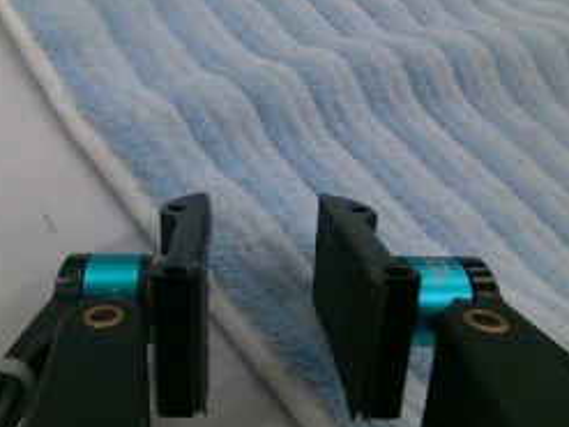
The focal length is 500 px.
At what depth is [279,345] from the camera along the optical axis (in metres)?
0.106

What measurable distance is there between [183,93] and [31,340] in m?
0.079

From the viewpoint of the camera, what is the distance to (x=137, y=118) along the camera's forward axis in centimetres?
11.8

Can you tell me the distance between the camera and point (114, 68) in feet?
0.431

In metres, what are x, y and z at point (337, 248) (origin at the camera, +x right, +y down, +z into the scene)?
(0.009, 0.006, 0.088)

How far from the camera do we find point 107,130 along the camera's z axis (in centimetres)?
12.0

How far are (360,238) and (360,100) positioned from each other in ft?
0.269

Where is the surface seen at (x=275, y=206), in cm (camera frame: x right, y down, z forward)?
(-0.2, -0.2, 11.2)

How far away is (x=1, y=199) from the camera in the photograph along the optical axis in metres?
0.104

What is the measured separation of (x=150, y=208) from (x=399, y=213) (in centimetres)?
6.2

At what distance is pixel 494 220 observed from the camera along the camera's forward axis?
0.476 feet

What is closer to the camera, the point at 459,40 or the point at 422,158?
the point at 422,158

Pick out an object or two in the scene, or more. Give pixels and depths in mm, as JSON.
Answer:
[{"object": "white hem", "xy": [116, 171], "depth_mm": 116}]

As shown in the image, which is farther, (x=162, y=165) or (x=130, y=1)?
(x=130, y=1)

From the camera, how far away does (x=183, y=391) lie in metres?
0.071

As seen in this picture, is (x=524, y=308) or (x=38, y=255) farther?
(x=524, y=308)

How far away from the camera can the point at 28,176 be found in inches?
4.31
